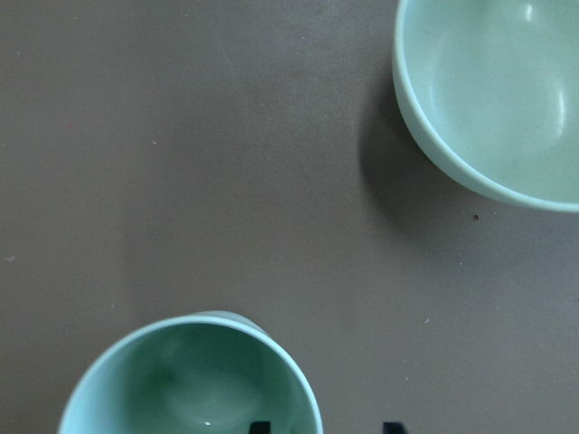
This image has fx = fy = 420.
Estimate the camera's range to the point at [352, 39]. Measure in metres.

Around 0.225m.

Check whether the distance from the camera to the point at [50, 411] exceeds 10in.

No.

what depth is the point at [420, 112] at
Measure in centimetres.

Around 16.1cm.

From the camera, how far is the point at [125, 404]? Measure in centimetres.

Around 16.4cm.

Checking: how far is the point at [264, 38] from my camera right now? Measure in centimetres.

Around 22.4cm.

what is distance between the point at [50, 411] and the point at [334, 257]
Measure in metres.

Around 0.157m.

